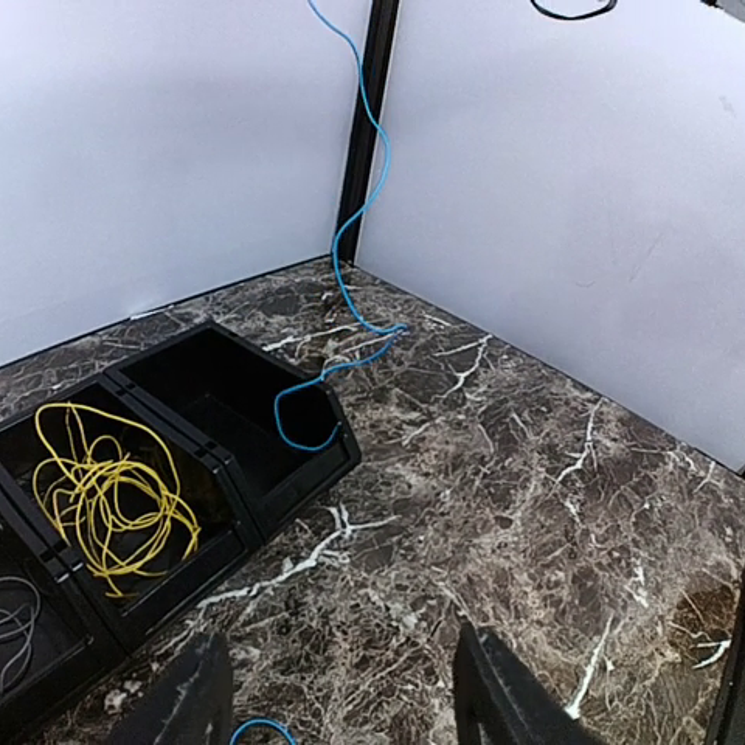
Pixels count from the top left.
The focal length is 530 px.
Question: In this image, would the black three-compartment tray located at x=200, y=388 be right or left of the marble located at x=511, y=503?
Answer: left

Question: Hey, in this wrist-cam shot, is the black three-compartment tray located at x=200, y=388 down or up from the marble located at x=511, y=503?
Answer: up

Question: After the gripper moves 7.7 inches in its pointing direction, are the fingertips short of the point level with the black three-compartment tray located at x=200, y=388? Yes or no?
Answer: yes

Question: Would advancing the gripper 30 inches along its pointing direction leave the fingertips short of the point level with the marble located at x=511, y=503? Yes or no?
Answer: no

